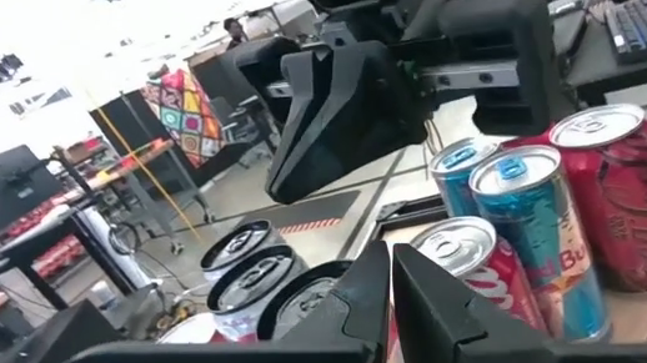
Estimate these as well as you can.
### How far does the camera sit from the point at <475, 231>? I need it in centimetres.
21.1

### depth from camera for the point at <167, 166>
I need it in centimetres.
447.9

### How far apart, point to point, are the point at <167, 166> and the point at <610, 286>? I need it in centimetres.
461.1

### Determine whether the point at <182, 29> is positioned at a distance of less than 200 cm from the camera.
no

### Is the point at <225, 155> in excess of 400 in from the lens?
no

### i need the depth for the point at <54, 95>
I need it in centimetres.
440.6

